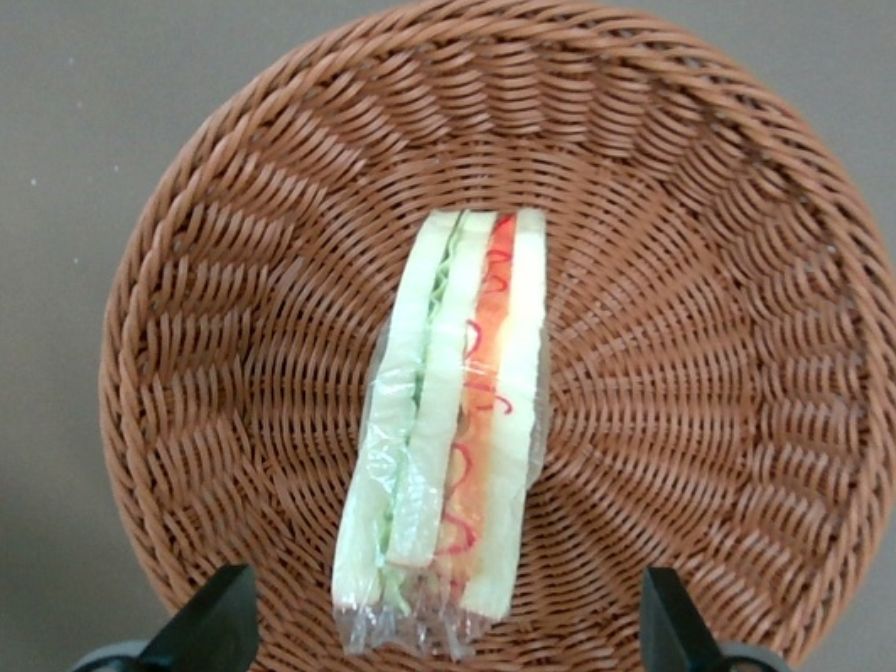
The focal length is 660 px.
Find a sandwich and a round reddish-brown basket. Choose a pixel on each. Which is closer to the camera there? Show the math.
Sandwich: pixel (448, 424), depth ~ 19.3 cm
Round reddish-brown basket: pixel (717, 375), depth ~ 27.4 cm
Comparison: 19.3 < 27.4
Answer: sandwich
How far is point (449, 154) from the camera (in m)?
0.265
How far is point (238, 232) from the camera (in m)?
0.248
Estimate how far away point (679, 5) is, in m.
0.268
